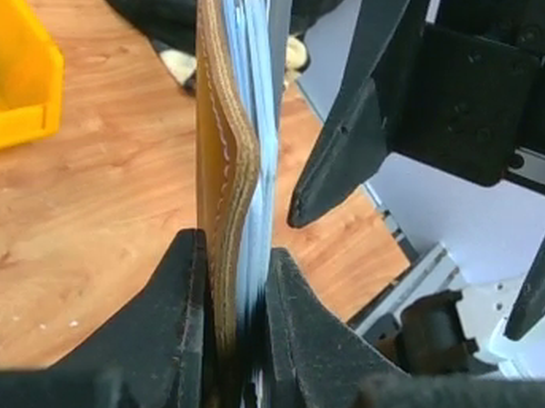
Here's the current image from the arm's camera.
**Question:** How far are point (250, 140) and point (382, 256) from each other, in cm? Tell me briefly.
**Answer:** Just about 77.7 cm.

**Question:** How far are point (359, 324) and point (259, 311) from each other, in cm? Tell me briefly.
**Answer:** Just about 67.5 cm.

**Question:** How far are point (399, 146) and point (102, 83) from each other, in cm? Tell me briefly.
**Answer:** Just about 47.6 cm.

